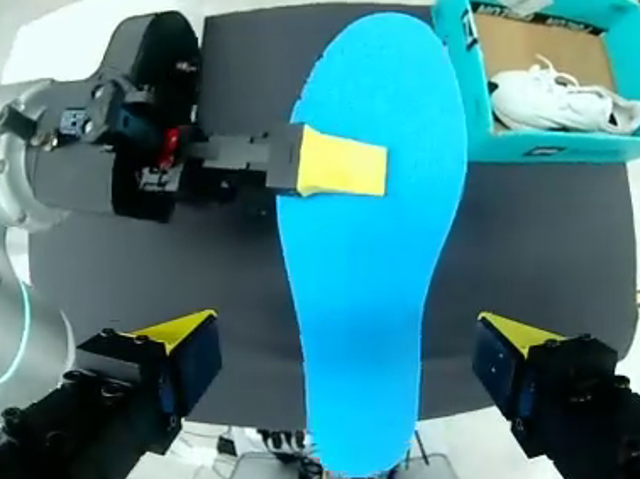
**Question:** Any idea how wide the insole at (x=364, y=251) is? Give it in cm. Number only.
**Answer:** 7.5

**Question:** Give the depth of the insole at (x=364, y=251) relative to the camera. Give it in cm. Number only.
**Answer:** 15.9

